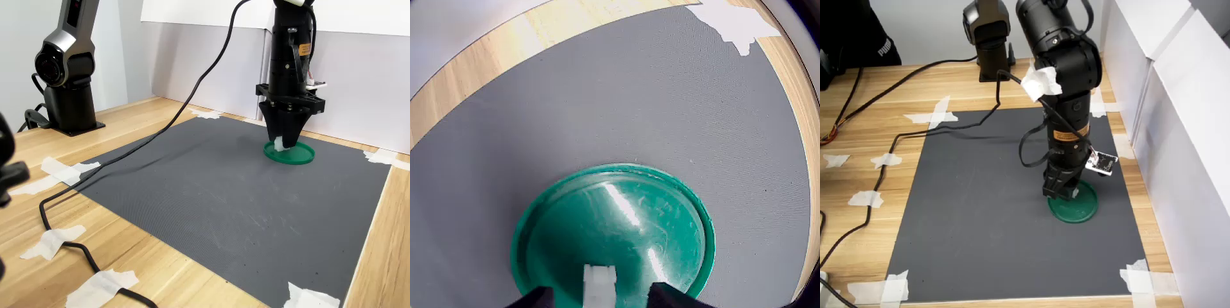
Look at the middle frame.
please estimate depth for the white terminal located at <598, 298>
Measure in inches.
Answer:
3.4 in.
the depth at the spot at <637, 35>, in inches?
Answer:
4.1 in.
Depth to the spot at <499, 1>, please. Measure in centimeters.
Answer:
7.8 cm.
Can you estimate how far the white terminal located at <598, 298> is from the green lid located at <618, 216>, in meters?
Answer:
0.038 m.
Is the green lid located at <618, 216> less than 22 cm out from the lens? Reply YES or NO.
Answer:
YES.
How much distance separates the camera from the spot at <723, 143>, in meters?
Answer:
0.104 m.
